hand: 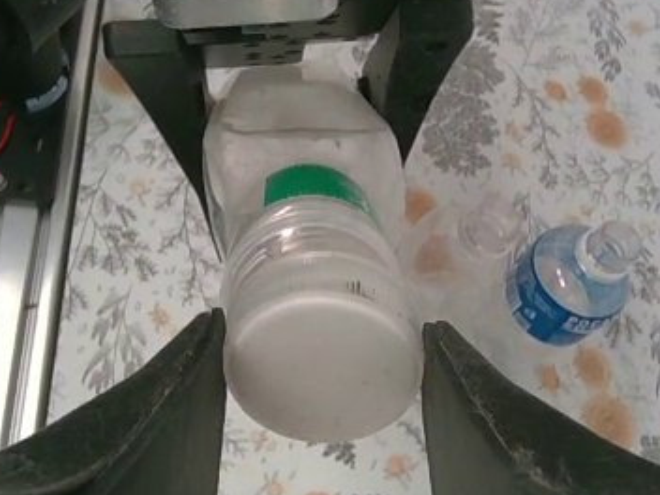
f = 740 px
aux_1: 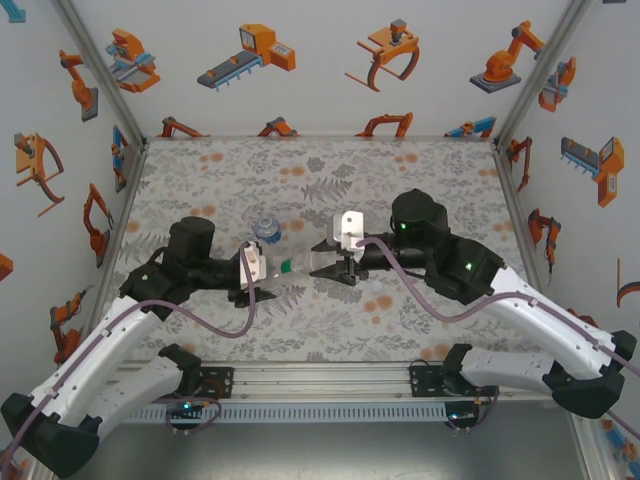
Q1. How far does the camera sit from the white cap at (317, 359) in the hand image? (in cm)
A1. 14.2 cm

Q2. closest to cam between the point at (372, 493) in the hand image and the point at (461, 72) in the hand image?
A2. The point at (372, 493) in the hand image

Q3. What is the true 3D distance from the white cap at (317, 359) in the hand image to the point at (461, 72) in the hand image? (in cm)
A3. 53.1 cm

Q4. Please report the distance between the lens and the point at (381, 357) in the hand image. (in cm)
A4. 14.2 cm

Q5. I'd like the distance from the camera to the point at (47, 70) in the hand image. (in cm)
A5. 49.1 cm

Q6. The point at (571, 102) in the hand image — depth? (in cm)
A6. 64.5 cm

